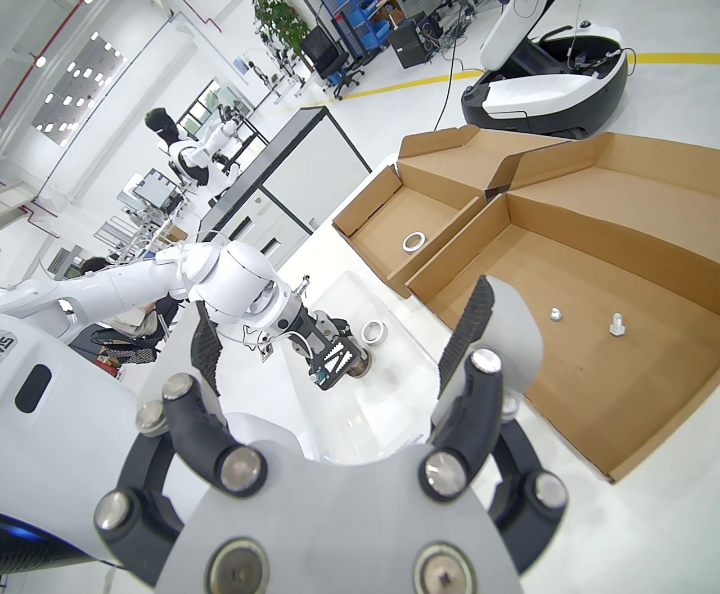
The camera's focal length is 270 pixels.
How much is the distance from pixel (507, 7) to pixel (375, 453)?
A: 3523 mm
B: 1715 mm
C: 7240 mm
B
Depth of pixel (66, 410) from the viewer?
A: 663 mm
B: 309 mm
B
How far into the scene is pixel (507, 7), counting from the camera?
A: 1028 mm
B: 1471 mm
A
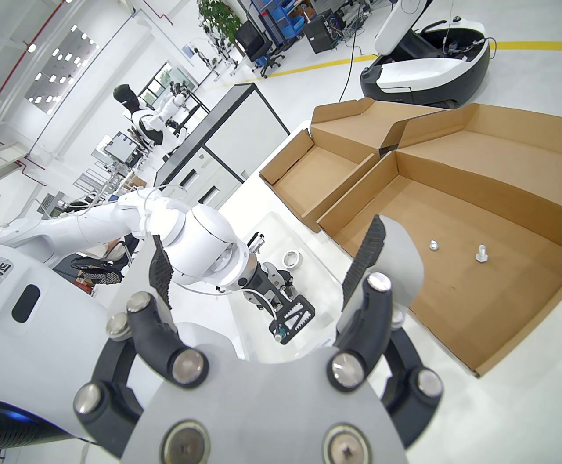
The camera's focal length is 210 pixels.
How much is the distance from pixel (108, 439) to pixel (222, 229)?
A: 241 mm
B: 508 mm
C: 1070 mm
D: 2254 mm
A
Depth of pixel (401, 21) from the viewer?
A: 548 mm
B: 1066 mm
B
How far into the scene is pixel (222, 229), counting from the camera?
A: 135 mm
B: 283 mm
B
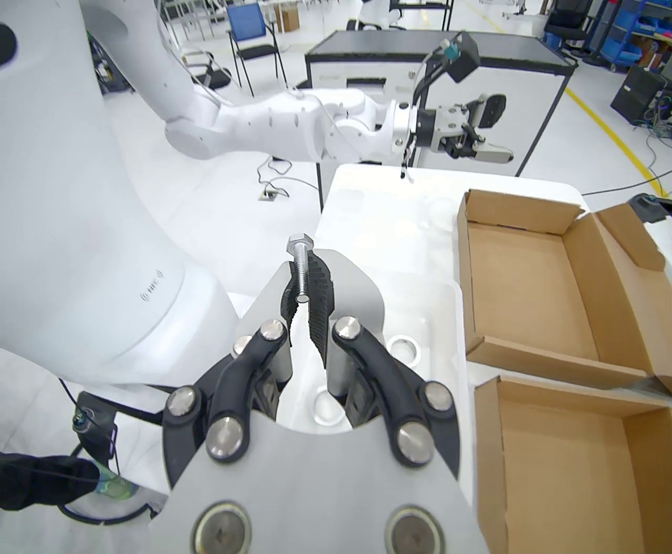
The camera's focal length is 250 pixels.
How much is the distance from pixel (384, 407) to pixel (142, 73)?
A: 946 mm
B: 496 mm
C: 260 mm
B
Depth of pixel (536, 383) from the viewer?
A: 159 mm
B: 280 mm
B
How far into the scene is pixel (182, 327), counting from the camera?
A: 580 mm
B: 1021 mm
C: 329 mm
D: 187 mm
C
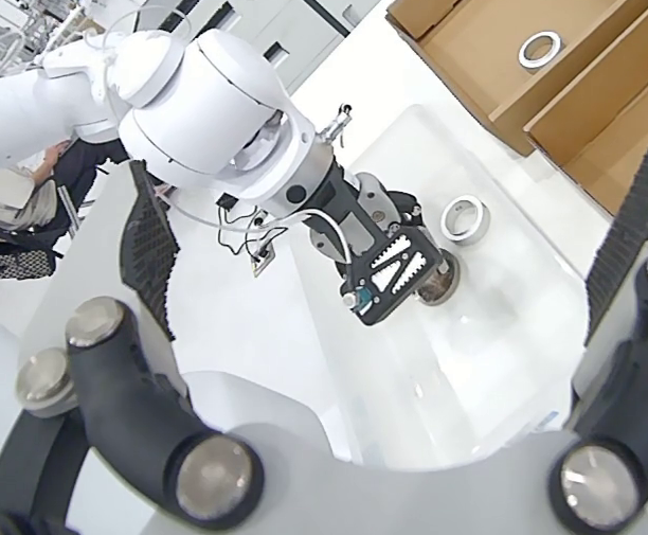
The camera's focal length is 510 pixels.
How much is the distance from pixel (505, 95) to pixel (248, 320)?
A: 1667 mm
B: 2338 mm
A
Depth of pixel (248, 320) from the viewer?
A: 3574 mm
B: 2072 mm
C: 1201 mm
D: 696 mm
B
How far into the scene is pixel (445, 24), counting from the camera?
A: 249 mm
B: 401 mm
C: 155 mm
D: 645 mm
D
